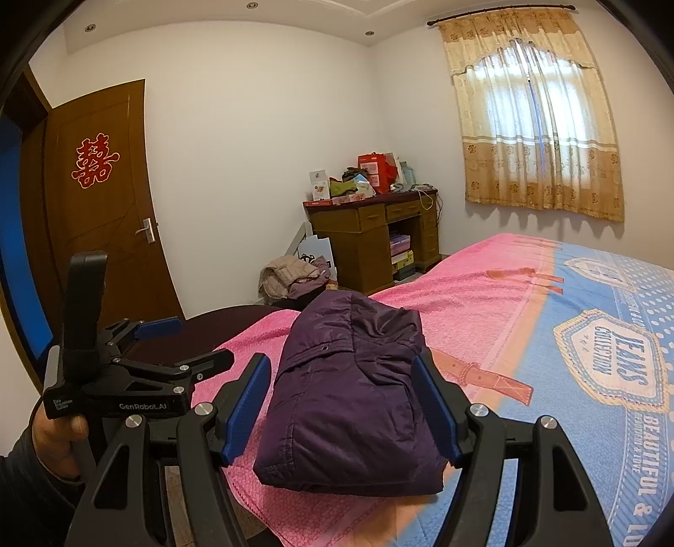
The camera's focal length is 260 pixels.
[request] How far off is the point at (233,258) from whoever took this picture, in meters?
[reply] ~1.744 m
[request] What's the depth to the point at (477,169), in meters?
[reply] ~1.718 m
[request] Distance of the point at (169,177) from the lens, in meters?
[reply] ~1.329 m
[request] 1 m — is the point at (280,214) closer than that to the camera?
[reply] no
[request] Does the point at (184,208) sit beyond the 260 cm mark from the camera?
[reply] no
